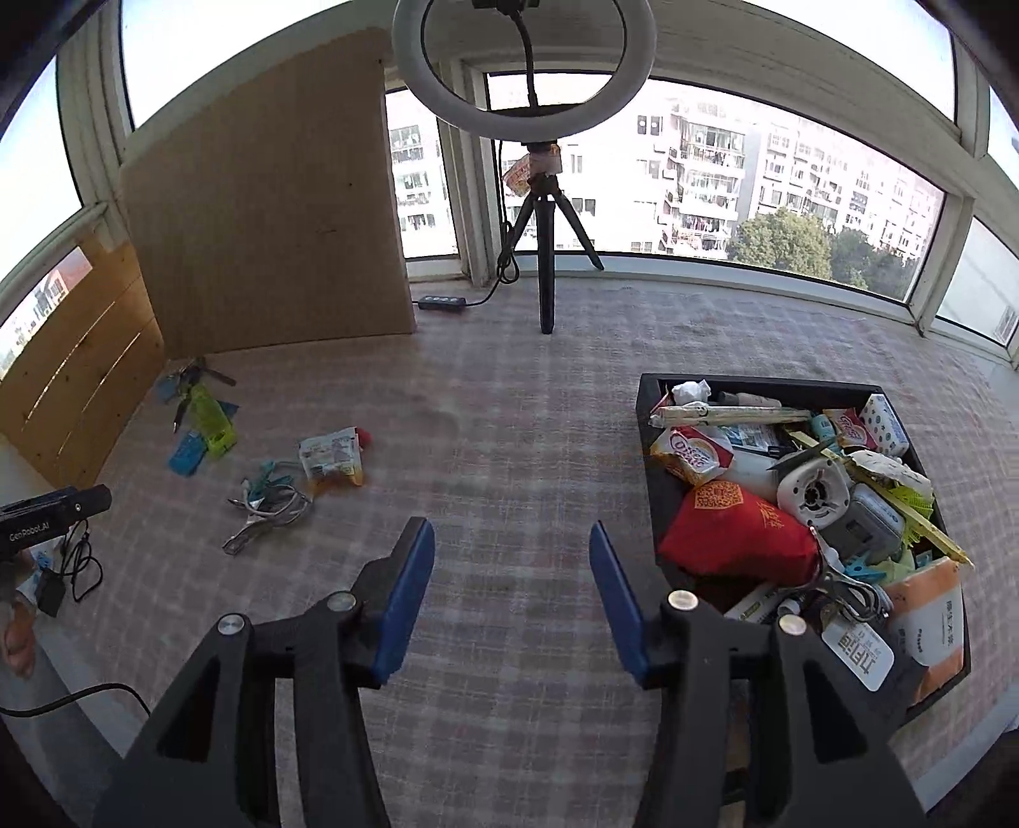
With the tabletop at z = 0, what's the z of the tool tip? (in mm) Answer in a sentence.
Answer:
The tips are 163 mm up.
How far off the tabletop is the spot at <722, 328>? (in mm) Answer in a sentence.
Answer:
Its height is 0 mm.
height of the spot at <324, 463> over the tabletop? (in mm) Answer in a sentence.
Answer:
It's 21 mm up.
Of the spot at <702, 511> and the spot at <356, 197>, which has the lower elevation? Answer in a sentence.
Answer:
The spot at <702, 511> is lower.
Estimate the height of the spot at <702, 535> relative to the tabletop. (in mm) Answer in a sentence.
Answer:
Its height is 60 mm.
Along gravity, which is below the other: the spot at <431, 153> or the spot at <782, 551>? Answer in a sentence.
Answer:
It's the spot at <782, 551>.
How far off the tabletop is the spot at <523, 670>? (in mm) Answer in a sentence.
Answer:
Its height is 0 mm.
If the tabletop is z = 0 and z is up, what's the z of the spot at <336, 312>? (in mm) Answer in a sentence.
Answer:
Its height is 39 mm.
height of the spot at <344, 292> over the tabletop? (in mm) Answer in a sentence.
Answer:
Its height is 65 mm.
